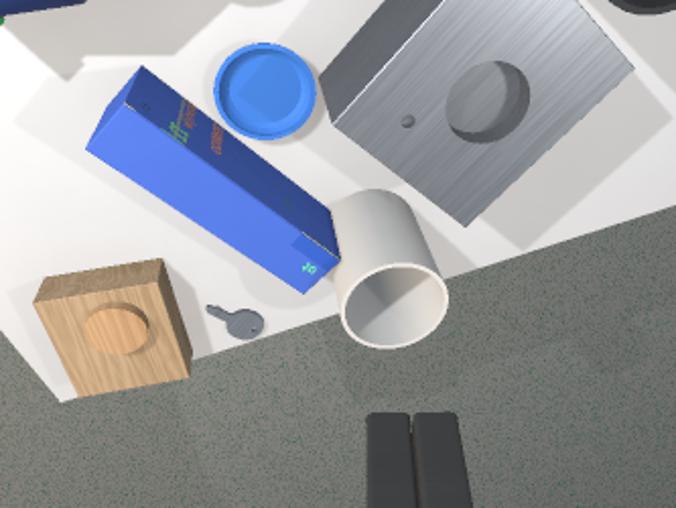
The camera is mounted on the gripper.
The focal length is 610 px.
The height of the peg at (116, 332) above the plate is 0.7 cm.
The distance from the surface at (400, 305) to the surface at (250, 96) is 15.3 cm.
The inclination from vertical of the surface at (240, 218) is 90 degrees.
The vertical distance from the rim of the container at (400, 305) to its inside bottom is 7.7 cm.
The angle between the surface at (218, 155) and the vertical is 0 degrees.
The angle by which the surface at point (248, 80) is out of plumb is 90 degrees.
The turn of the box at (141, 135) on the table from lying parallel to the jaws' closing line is 47 degrees.
